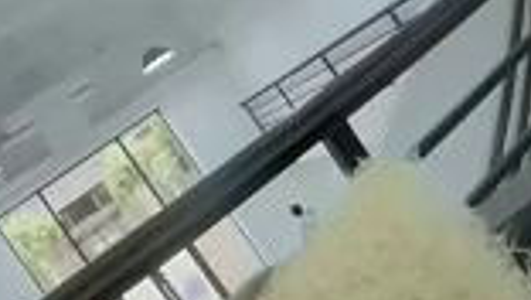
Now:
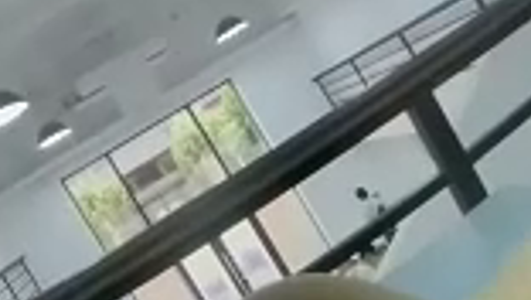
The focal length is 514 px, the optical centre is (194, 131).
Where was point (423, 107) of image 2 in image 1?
[338, 130]
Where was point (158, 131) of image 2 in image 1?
[89, 165]
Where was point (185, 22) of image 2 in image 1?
[110, 54]
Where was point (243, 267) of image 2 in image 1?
[184, 296]
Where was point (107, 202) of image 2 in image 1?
[42, 241]
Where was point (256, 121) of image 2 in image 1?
[188, 149]
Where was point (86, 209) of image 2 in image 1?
[21, 249]
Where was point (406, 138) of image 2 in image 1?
[328, 158]
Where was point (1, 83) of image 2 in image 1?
out of view
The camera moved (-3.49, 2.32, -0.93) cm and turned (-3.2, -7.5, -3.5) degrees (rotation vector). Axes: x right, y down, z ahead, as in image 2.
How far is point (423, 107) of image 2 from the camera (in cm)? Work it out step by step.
Match in image 1: (338, 130)
Lens distortion: too large to triangulate
Depth ≈ 100.5 cm
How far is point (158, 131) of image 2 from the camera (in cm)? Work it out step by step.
Match in image 1: (89, 165)
Lens distortion: small
Corrected for the turn = (89, 165) rotated by (3.2, 7.5, 3.5) degrees = (157, 132)
Shift in x = 157 - 158 = -1 px, too small to triangulate
Depth ≈ 735.3 cm
